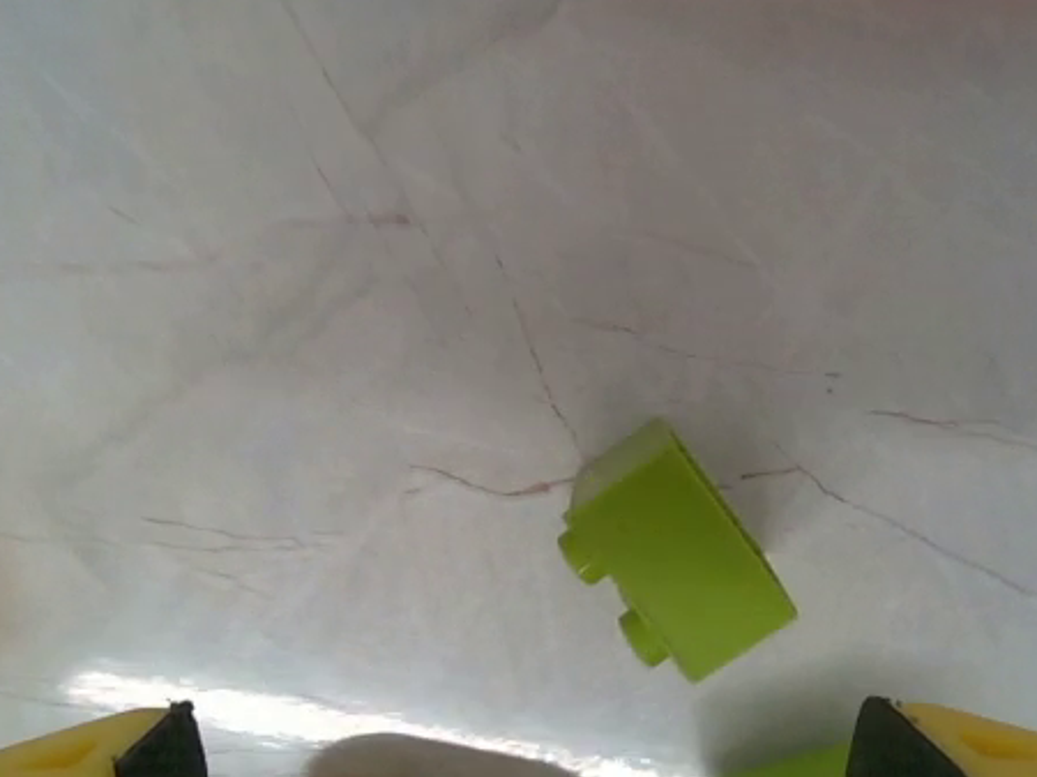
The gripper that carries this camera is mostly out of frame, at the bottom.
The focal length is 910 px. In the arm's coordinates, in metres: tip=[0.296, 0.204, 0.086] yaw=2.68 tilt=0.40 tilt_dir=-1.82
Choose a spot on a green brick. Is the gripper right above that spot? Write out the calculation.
Green brick: pixel (680, 549)
Spot straight below the gripper: (557, 575)
Error right in the image ≈ 0.020 m
Error up in the image ≈ 0.012 m
Image right, in the arm's axes = (cos(yaw), sin(yaw)) = (cos(2.68), sin(2.68)) = (-0.895, 0.445)
Image up, in the arm's axes = (-sin(yaw), cos(yaw)) = (-0.445, -0.895)
Move = error right × image right + error up × image up = 0.020 × (-0.895, 0.445) + 0.012 × (-0.445, -0.895) = (-0.023, -0.002) m
New position = tip + move = (0.296, 0.204) + (-0.023, -0.002) = (0.273, 0.202) m
Distance to move = √((-0.023)² + (-0.002)²) = 0.023 m
Lined up (within 0.02 m)? 0.023 ≥ 0.02, so no
